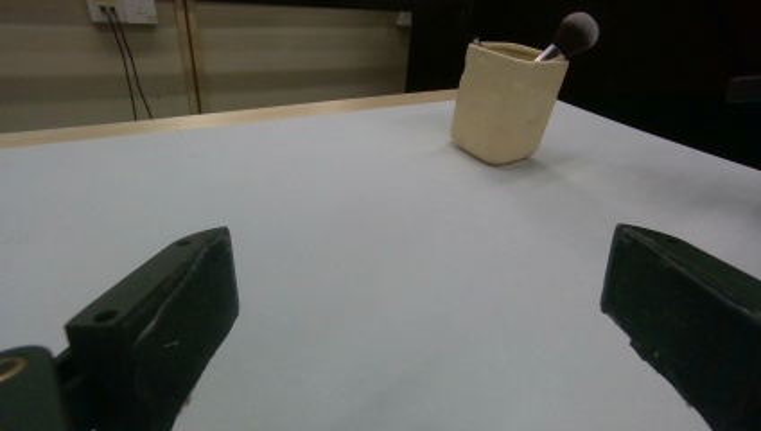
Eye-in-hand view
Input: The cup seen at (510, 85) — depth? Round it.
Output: 0.37 m.
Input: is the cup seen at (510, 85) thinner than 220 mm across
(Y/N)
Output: Y.
